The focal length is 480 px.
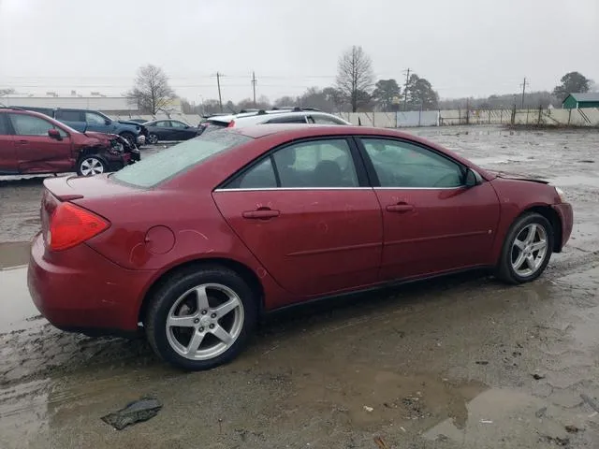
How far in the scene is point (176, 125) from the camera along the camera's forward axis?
988 inches

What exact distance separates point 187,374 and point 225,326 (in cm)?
38

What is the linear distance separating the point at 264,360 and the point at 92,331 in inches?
44.0

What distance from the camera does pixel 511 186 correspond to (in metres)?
4.31

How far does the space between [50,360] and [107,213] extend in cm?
121

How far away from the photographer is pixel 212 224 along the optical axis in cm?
299

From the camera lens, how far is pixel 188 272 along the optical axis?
2951mm

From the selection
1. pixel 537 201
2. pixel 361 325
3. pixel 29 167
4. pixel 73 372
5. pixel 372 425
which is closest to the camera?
pixel 372 425

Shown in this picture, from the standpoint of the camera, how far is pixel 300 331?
3.66 meters

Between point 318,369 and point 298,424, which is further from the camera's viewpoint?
point 318,369

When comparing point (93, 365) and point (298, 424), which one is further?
point (93, 365)

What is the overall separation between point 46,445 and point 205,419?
80 centimetres

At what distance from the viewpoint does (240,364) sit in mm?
3209

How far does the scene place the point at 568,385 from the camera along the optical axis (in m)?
2.93

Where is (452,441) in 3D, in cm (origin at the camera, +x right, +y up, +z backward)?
(79, -112, -246)

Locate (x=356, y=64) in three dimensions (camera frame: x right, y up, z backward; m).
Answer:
(8.11, 23.00, -68.38)

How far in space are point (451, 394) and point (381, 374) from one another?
0.44 meters

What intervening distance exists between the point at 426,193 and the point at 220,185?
1.70 m

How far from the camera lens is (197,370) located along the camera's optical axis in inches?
122

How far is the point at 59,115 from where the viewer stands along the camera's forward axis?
16.8 m

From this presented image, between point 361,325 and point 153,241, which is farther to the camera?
point 361,325

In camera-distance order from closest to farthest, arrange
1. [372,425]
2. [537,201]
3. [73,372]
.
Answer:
[372,425]
[73,372]
[537,201]

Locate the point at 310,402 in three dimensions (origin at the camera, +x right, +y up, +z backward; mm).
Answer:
(63, -1040, -2783)
